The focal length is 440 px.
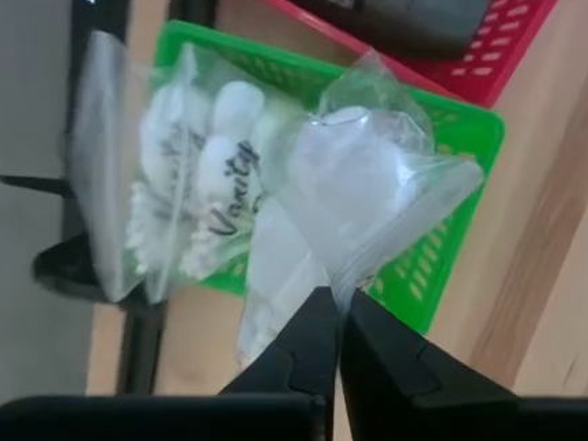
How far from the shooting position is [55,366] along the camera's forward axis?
3.643ft

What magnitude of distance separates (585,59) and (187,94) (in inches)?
8.08

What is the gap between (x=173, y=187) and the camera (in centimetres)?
18.0

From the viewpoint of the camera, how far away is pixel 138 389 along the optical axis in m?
0.284

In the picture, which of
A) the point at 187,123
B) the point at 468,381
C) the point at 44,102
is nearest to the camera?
the point at 468,381

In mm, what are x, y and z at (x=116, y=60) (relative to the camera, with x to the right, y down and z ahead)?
(-70, -63, 176)

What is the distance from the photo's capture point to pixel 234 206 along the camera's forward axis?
187 millimetres

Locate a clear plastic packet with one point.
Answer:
[369,185]

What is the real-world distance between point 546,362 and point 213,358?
20.9cm

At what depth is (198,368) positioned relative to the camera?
28.6 cm

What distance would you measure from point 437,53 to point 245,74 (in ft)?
0.287

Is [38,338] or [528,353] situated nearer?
[528,353]

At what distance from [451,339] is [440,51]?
0.169 m

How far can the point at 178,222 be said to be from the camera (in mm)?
184

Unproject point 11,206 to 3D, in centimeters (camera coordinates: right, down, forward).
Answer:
(-66.3, -3.3, 103.8)

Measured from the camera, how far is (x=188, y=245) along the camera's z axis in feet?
0.625

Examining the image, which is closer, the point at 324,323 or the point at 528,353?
the point at 324,323

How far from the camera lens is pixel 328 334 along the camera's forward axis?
0.077 metres
